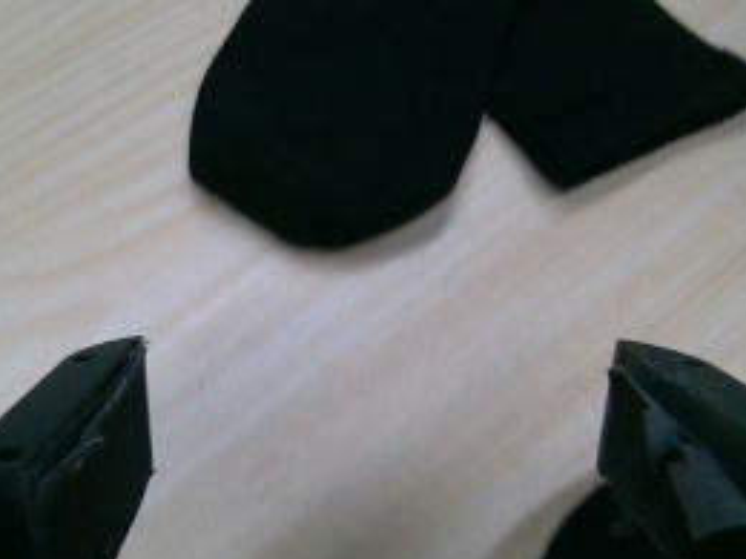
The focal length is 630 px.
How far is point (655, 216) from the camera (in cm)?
17.3
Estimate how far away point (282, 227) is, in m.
0.170
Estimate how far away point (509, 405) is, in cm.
15.1
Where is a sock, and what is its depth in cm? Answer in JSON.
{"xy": [345, 87], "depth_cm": 18.8}
